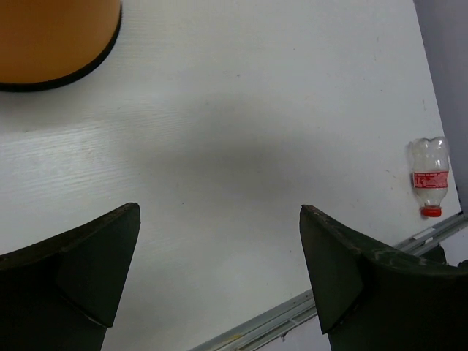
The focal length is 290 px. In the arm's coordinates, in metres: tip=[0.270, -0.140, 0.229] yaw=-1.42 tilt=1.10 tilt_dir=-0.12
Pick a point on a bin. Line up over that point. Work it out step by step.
Bin: pixel (52, 37)
Spot straight below the gripper: (137, 216)
Error right in the picture: about -0.095 m
Error up in the picture: about 0.149 m
Picture right, in the arm's axes = (cos(yaw), sin(yaw)) = (cos(-1.42), sin(-1.42)) = (0.150, -0.989)
Picture up, in the arm's axes = (-sin(yaw), cos(yaw)) = (0.989, 0.150)
Move = error right * picture right + error up * picture up = -0.095 * (0.150, -0.989) + 0.149 * (0.989, 0.150) = (0.133, 0.116) m
Target = tip + move = (0.270, -0.140) + (0.133, 0.116) = (0.403, -0.024) m
Distance to move = sqrt(0.133^2 + 0.116^2) = 0.176 m
Lined up before the move (within 0.02 m)? 0.176 >= 0.02, so no
